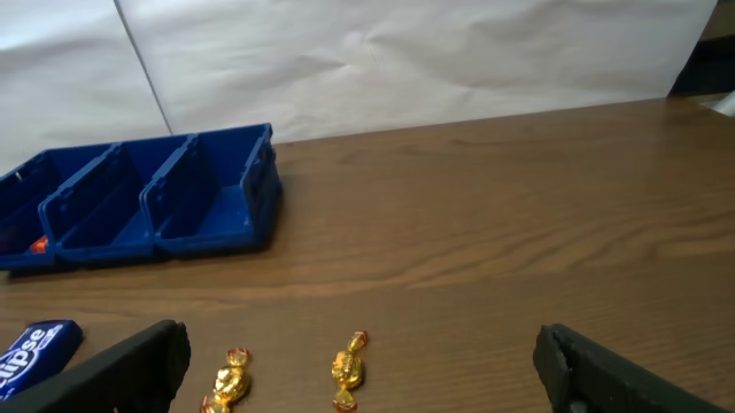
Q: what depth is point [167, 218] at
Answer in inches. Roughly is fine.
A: Approximately 15 in.
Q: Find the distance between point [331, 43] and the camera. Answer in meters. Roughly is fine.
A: Approximately 0.51 m.
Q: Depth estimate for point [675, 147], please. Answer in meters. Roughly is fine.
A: Approximately 0.47 m.
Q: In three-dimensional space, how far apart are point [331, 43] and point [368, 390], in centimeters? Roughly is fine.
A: Approximately 44 cm.
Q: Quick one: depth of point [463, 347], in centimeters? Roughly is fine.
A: Approximately 27 cm.
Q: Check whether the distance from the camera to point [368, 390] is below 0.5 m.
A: Yes.
